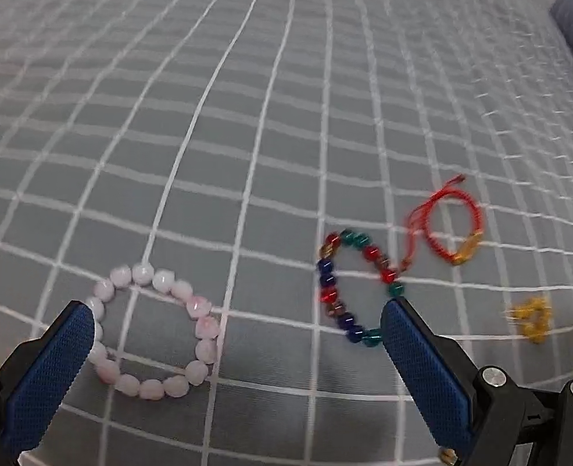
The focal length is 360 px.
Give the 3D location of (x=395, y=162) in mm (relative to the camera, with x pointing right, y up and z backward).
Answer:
(88, 54, -271)

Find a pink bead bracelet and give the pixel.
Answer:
[155, 332]

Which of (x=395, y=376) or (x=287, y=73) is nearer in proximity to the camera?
(x=395, y=376)

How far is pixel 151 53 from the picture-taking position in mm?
293

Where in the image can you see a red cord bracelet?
(451, 227)

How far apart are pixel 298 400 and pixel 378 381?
4.4 centimetres

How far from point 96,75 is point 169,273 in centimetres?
20.9

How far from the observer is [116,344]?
6.26 inches

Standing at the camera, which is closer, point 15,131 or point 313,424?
point 313,424

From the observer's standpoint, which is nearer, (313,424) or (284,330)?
(313,424)

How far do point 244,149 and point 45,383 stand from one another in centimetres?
20.4

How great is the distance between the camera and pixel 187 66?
0.29 meters

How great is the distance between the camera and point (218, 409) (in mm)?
156

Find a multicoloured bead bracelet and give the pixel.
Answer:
(355, 285)

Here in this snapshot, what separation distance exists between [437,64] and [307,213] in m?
0.31

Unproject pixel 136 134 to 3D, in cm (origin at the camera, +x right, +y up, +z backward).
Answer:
(-10.6, 7.1, -23.3)

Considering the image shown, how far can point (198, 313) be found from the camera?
0.18 meters

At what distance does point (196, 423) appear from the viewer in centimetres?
15.0

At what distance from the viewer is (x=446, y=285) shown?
0.22 m

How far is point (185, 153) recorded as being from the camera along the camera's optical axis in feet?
0.76
